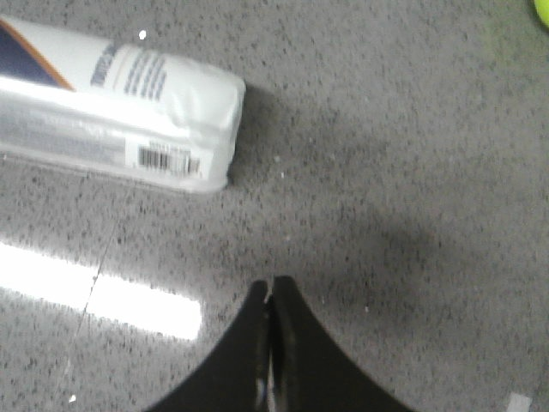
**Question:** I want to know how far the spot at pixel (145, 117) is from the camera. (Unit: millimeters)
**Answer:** Roughly 213 millimeters.

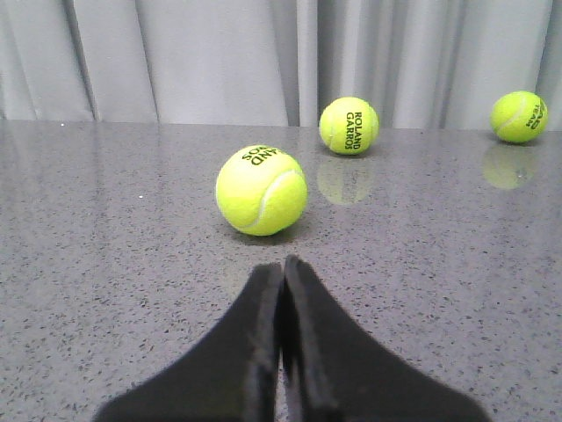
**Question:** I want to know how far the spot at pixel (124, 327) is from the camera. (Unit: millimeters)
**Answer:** Roughly 238 millimeters.

